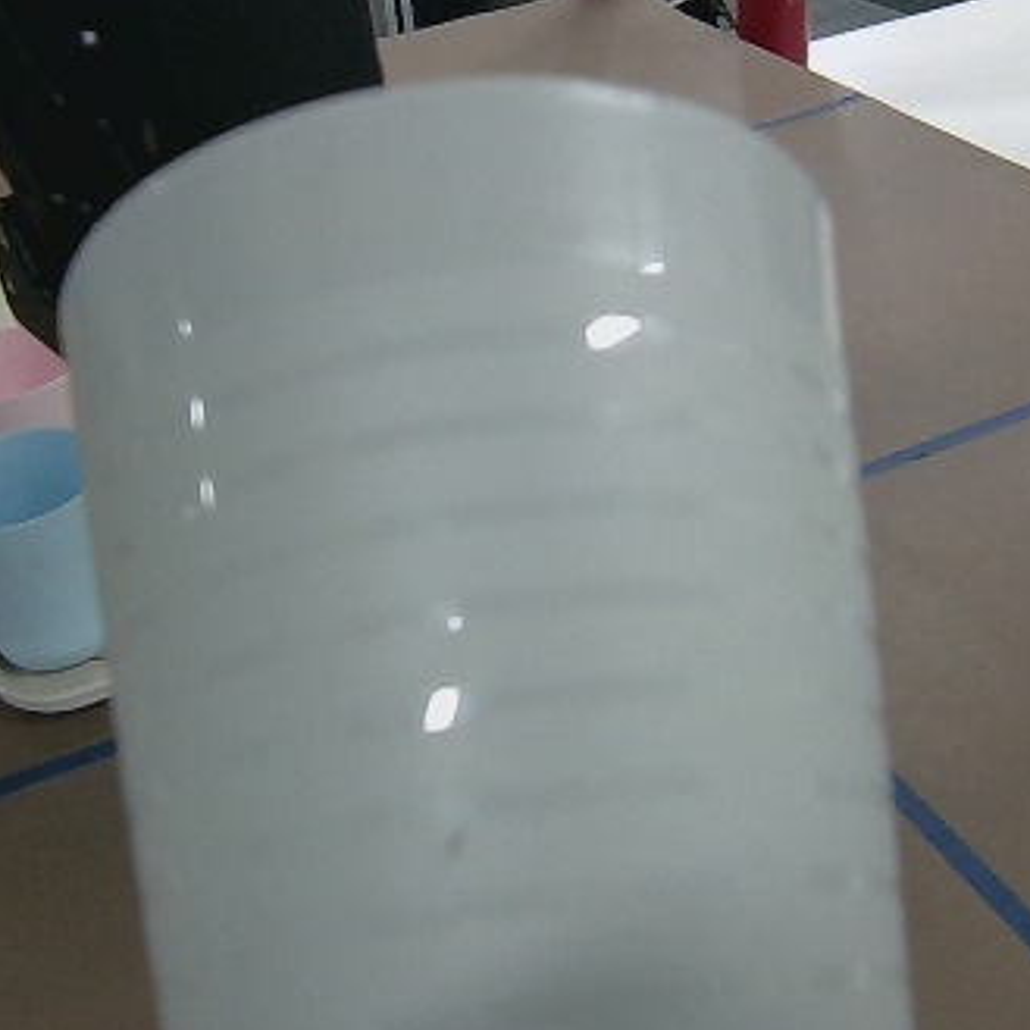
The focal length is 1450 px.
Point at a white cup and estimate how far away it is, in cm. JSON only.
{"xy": [464, 408], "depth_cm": 12.0}
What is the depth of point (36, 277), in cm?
24.0
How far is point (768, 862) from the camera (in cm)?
11.9
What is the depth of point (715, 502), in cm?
12.5
